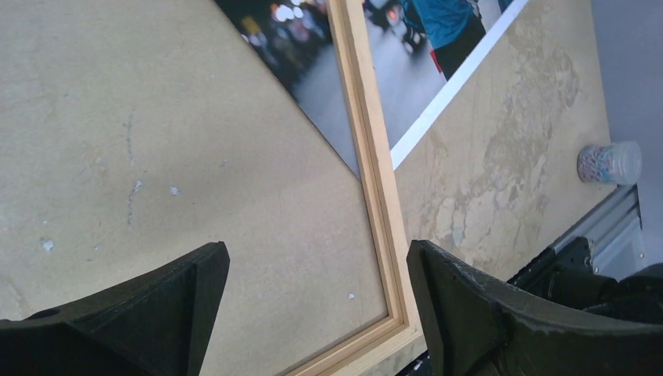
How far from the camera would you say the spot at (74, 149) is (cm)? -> 19.0 cm.
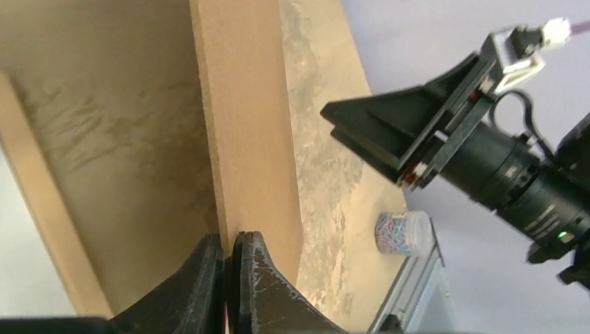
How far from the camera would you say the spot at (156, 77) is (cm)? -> 32.0 cm.
